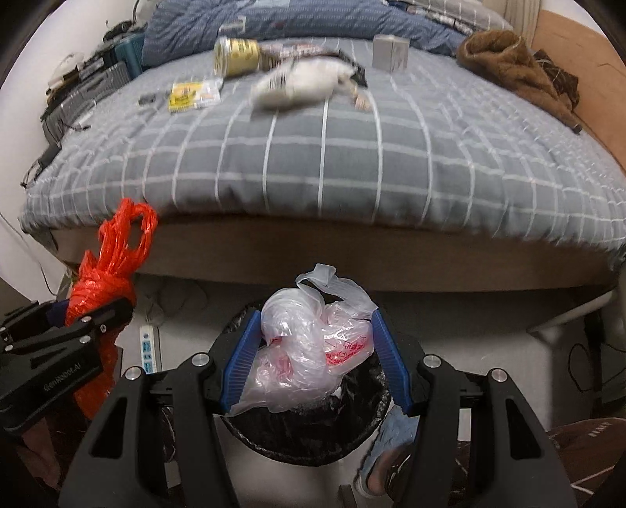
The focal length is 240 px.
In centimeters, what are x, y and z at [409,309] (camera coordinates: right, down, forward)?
(25.5, 15.1, 63.0)

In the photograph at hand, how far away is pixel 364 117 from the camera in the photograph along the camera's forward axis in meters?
0.199

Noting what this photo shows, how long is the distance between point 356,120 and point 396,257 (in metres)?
0.178

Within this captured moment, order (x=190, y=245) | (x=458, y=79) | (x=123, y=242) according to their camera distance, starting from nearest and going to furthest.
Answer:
(x=123, y=242), (x=190, y=245), (x=458, y=79)

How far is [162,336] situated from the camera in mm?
595

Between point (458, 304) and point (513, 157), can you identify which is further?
point (458, 304)

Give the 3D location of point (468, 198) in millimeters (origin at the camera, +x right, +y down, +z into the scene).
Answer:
(144, -54, 194)

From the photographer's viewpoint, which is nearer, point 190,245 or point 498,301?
point 190,245

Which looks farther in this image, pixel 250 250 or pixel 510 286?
pixel 510 286

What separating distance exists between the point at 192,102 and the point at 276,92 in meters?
0.152

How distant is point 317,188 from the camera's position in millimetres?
200

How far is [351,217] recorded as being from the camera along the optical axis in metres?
0.216

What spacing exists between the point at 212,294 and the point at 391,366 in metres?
0.687

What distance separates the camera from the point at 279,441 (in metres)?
0.286

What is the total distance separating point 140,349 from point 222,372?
0.768 m

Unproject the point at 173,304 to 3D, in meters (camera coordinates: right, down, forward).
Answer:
(-0.455, 0.154, 0.650)

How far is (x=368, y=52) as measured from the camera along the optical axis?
0.473 metres

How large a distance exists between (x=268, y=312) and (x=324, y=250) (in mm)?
197

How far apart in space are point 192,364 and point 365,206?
7.00 inches

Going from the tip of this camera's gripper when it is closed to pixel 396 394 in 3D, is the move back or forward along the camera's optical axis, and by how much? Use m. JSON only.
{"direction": "back", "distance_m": 0.060}

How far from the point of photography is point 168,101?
27.4 cm

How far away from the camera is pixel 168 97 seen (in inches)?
11.09

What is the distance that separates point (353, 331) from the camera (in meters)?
0.111

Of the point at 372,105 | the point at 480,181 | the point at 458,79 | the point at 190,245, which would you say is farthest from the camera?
the point at 458,79

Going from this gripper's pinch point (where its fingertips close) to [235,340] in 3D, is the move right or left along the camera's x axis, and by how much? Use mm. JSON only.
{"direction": "left", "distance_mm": 33}

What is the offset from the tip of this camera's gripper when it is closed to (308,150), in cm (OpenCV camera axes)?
(-1.0, -12.6, 6.4)

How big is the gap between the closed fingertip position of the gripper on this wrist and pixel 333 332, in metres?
0.023
